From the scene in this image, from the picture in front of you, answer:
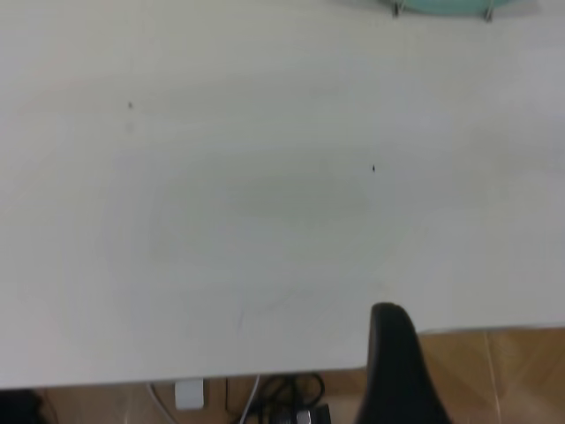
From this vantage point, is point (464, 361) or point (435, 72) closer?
point (435, 72)

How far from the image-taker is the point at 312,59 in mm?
484

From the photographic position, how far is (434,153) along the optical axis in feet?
1.499

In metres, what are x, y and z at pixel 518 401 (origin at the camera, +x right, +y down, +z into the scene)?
(0.502, 0.400, 1.192)

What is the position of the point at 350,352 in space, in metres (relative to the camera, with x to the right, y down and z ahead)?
(0.047, 0.102, 0.411)

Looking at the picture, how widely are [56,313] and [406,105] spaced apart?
0.333 m

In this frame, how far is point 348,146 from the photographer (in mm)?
460

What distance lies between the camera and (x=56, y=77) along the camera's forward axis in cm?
48.2

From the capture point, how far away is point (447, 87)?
1.556 ft

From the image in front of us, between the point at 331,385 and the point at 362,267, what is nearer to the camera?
the point at 362,267

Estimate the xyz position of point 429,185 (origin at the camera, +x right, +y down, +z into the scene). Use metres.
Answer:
(0.117, -0.028, 0.449)

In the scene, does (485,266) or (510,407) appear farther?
(510,407)

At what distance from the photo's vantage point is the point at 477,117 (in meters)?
0.466

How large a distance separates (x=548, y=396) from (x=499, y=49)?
97.2cm

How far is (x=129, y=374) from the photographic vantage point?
408 millimetres

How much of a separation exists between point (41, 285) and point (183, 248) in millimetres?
113

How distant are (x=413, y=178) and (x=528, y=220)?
9.6 cm

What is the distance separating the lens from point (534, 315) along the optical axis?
0.417m

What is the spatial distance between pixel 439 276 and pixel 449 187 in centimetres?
7.5

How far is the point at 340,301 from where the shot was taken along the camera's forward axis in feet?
1.385

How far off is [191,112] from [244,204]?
97 mm
